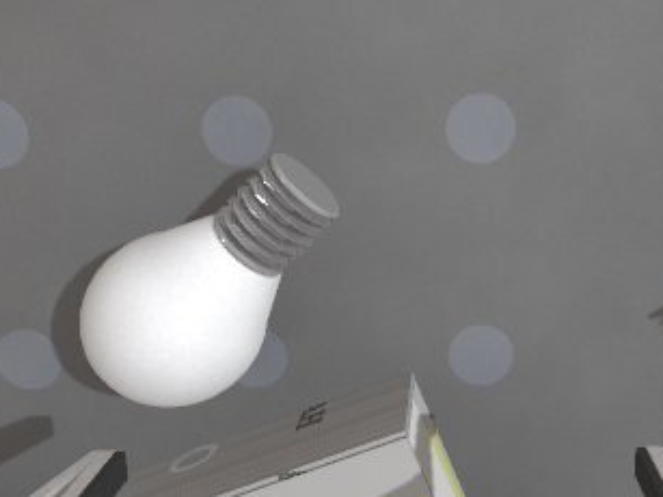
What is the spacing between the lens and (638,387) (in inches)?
5.93

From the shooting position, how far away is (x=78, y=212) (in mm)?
160

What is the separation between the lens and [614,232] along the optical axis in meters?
0.14

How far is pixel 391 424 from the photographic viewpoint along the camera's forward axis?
0.456 ft

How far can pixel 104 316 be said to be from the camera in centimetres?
13.0

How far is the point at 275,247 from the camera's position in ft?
0.43

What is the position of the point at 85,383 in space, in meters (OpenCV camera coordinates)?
(-0.054, 0.030, 0.171)

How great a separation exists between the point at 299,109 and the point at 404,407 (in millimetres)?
64

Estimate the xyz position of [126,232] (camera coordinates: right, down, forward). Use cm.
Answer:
(-4.3, -0.4, 15.9)

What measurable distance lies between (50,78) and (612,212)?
0.389 ft

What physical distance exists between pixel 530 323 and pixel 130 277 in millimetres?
81

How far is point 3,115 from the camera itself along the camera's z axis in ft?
0.51

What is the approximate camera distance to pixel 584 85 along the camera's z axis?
13.4 cm
